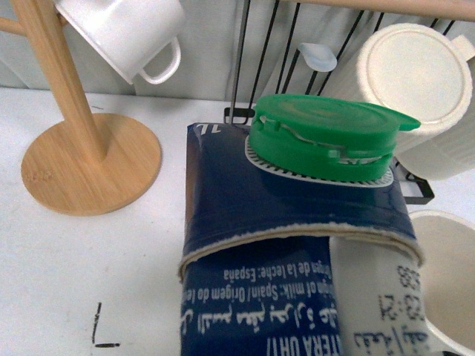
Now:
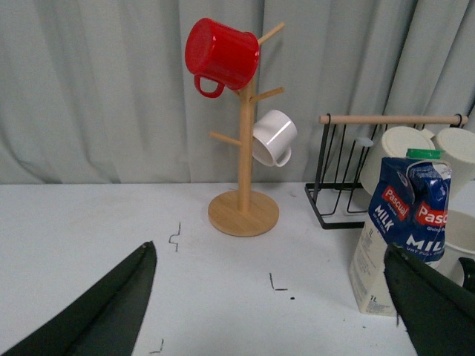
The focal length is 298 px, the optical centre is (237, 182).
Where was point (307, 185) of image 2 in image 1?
[226, 109]
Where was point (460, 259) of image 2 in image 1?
[448, 355]
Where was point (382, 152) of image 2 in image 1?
[354, 88]
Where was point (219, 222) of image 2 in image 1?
[34, 185]
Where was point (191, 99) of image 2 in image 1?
out of view
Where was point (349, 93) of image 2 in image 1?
out of view
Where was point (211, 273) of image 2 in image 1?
out of view
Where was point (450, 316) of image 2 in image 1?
on the gripper
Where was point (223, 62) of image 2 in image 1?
out of view
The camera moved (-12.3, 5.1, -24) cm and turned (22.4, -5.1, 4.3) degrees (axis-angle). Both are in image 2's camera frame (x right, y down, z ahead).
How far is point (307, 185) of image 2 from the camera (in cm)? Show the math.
In image 1: (226, 109)
Lens distortion: small
Without the rotation = (226, 109) rotated by (-22.4, 5.1, -4.3) degrees = (252, 227)
Disparity in x = 252 - 307 = -55 px
Pixels from centre = 252 - 237 = 15 px
Depth = (focal length * move right - pixels from centre * move ahead) / disparity = (298 * (-12.3) - 15 * (-24)) / (-55) = (-3665.4 - (-360)) / (-55) = -3305.4 / (-55) = 60.1 cm
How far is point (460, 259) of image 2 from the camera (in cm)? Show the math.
In image 1: (448, 355)
Lens distortion: small
Without the rotation = (448, 355) rotated by (-22.4, 5.1, -4.3) degrees = (622, 573)
Disparity in y = 573 - 259 = 314 px
Pixels from centre = 573 - 182 = 391 px
Depth = (focal length * move down - pixels from centre * move ahead) / disparity = (298 * 5.1 - 391 * (-24)) / 314 = (1519.8 - (-9384)) / 314 = 10903.8 / 314 = 34.7 cm
